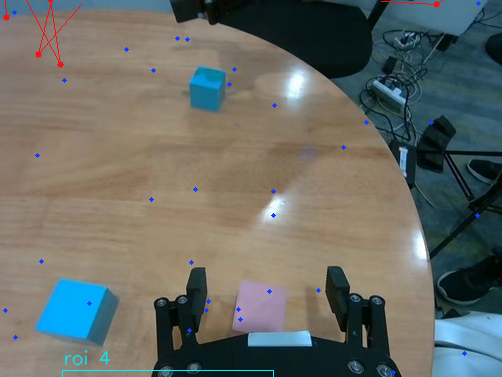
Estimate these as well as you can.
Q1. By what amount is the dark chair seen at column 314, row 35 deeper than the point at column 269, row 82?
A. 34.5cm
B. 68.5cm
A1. B

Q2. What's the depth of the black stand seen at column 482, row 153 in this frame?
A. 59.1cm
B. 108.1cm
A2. B

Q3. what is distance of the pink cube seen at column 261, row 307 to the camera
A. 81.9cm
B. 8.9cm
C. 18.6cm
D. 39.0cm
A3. C

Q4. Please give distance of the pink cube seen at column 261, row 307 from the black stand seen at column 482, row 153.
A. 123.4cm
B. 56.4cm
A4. A

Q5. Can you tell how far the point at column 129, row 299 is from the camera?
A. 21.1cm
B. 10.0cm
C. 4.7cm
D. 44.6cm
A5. A

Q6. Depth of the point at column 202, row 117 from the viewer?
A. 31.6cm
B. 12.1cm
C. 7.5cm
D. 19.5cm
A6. A

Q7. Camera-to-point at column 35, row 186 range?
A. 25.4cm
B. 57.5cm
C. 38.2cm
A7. A

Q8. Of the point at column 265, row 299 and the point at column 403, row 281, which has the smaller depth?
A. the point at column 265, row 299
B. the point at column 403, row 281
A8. A

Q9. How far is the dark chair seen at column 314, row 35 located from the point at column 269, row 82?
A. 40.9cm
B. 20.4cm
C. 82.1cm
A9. C

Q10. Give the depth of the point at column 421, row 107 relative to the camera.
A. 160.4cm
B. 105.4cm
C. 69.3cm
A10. A

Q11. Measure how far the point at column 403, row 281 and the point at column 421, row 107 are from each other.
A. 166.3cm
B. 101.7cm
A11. A

